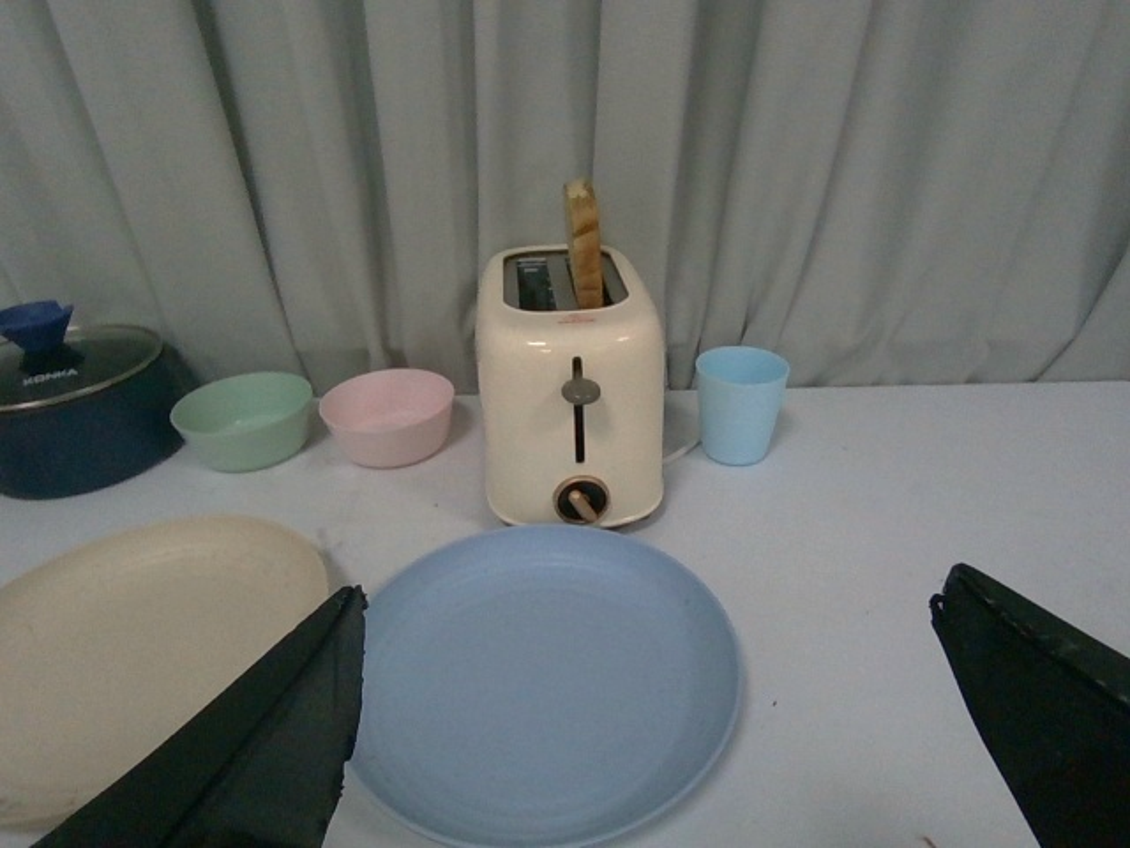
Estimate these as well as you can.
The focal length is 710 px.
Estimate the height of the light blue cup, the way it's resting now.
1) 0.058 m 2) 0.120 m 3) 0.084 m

3

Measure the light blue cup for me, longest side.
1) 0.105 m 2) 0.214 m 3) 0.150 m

1

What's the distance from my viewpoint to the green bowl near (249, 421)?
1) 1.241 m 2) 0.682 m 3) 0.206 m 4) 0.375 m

2

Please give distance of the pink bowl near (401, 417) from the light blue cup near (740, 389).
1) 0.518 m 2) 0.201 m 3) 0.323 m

3

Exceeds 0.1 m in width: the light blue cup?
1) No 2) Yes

1

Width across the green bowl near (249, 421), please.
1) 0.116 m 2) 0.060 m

1

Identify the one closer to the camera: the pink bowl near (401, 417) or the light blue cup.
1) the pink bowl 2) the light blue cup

2

